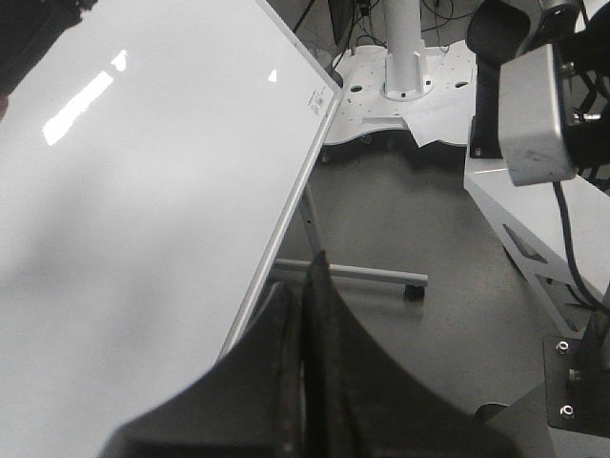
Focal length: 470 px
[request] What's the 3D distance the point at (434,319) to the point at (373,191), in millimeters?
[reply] 537
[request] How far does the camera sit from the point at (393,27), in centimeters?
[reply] 146.8
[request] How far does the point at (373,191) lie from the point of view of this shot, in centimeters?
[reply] 163.7
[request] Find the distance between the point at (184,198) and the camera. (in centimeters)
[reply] 53.1
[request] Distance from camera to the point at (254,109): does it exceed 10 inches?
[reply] Yes
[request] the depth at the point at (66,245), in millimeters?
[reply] 442
